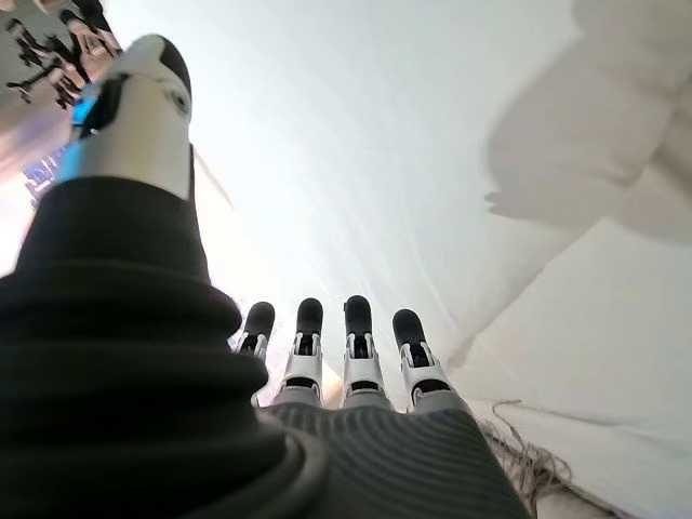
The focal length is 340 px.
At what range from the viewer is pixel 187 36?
35.1 centimetres
